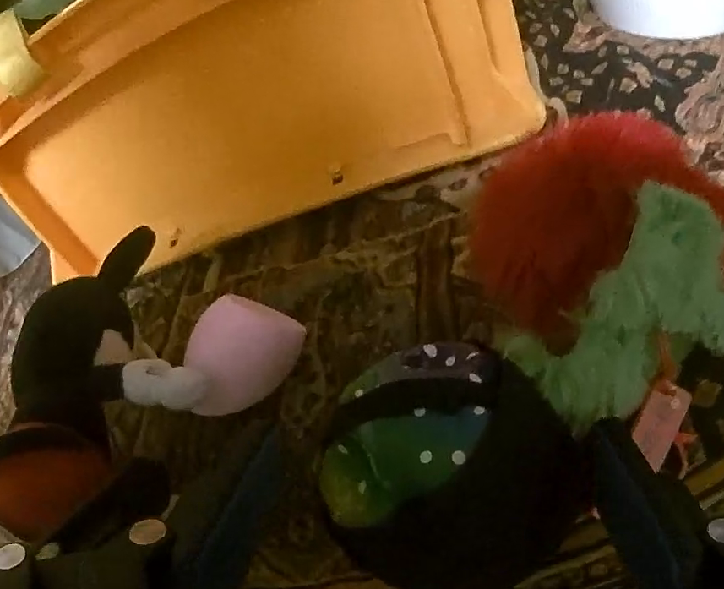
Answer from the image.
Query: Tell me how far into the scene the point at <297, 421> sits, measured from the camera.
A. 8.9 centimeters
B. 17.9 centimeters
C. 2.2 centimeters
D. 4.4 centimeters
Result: B
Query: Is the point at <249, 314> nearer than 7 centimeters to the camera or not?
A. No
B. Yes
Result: A
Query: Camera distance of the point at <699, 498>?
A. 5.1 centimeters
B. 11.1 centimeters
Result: B
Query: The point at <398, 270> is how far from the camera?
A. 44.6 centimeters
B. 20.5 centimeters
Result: B
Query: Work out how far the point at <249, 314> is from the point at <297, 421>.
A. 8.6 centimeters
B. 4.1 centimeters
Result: B
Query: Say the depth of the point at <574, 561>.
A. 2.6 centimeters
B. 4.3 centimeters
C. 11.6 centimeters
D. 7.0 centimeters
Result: C
